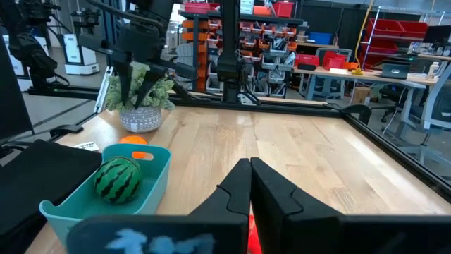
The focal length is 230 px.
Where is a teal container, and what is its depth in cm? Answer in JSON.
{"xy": [83, 205], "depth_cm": 28.2}
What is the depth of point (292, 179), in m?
0.40
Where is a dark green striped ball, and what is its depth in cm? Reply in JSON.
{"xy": [118, 177], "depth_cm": 28.5}
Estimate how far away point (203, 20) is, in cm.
226.6
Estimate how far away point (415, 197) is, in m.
0.37
